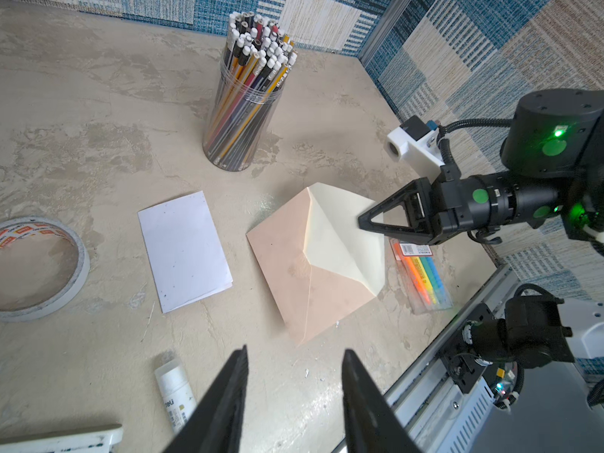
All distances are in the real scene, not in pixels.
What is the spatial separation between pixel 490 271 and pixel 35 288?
2.730ft

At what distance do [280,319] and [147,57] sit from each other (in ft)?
1.53

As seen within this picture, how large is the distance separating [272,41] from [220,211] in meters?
0.22

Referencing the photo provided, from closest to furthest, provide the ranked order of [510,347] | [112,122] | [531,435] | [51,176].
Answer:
1. [51,176]
2. [112,122]
3. [510,347]
4. [531,435]

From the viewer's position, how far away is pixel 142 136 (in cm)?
36.2

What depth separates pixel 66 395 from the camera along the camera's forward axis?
0.23 meters

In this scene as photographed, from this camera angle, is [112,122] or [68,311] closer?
[68,311]

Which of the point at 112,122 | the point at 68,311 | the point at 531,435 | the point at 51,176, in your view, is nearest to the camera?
the point at 68,311

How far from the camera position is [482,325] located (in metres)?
0.47

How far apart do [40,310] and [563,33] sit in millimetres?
929

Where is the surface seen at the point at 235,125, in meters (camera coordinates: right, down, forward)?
(-0.091, -0.128, 0.337)

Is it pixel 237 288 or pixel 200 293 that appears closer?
pixel 200 293

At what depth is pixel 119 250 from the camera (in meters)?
0.29

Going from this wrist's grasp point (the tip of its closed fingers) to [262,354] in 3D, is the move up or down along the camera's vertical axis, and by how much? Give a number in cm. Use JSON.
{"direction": "down", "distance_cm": 10.1}

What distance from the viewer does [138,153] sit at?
34.9 cm

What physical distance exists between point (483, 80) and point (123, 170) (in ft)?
2.63

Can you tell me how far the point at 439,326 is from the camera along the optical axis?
48.3 cm

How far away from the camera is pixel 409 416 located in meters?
0.38

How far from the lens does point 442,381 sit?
0.44m

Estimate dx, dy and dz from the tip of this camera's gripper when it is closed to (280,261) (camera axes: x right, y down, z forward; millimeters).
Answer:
(-26, -5, 244)

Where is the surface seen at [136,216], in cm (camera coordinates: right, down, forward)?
(-21.1, -1.2, 31.6)

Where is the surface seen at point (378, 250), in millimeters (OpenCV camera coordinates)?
(93, 26, 316)

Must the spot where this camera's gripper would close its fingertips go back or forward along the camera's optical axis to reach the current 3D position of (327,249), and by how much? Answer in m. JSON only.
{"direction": "forward", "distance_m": 0.218}

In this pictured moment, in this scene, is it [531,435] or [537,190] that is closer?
[537,190]

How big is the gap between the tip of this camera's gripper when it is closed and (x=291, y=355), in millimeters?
264

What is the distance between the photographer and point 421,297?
1.590ft

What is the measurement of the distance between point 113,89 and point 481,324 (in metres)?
0.72
